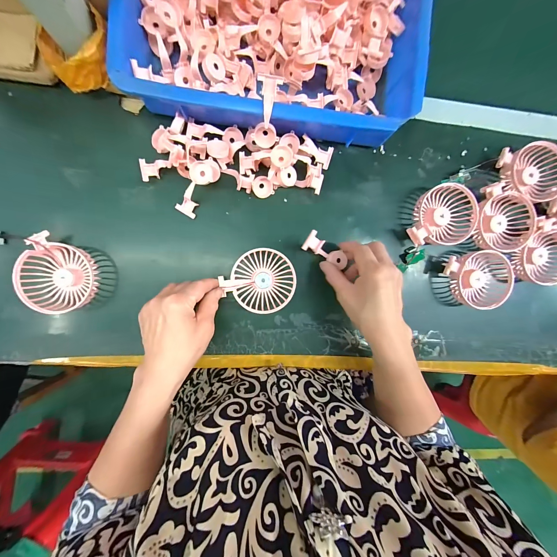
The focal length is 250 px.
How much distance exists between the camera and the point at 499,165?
1.225ft

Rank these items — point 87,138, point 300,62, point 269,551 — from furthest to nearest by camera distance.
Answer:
point 87,138, point 300,62, point 269,551

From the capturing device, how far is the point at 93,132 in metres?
0.337

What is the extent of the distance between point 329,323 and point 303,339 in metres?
0.047

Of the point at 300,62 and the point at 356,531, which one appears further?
the point at 300,62

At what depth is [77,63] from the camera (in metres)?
0.284

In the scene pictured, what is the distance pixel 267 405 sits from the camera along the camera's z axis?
11.28 inches

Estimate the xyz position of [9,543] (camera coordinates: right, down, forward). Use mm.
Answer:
(-656, 645, 602)

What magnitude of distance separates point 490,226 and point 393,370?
0.285 meters

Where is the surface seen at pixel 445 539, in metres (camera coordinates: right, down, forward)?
(0.123, 0.192, 0.182)

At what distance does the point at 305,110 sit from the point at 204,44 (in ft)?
0.485

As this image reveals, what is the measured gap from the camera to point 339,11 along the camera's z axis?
11.70 inches

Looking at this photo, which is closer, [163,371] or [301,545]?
[301,545]

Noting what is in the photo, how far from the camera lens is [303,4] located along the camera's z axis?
0.976ft

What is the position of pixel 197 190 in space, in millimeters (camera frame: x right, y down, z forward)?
(-116, -125, 353)

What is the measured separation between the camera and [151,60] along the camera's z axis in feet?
1.065

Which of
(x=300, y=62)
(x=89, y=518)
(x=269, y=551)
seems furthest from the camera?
(x=300, y=62)

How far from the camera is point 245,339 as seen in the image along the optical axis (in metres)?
0.373

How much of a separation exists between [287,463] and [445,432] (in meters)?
0.235

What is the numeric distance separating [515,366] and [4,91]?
0.861 meters

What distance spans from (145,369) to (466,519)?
0.312m

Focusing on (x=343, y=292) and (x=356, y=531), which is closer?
(x=356, y=531)

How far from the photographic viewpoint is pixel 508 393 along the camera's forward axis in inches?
22.41
